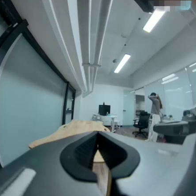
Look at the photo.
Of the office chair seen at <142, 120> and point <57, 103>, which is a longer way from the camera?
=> the office chair seen at <142, 120>
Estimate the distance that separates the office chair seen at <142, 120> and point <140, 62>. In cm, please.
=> around 288.3 centimeters
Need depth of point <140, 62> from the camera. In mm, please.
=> around 2848 millimeters
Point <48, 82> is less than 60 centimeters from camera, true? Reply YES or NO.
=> NO
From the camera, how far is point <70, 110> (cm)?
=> around 224.9 centimeters
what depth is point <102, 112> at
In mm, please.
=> around 2844 millimeters
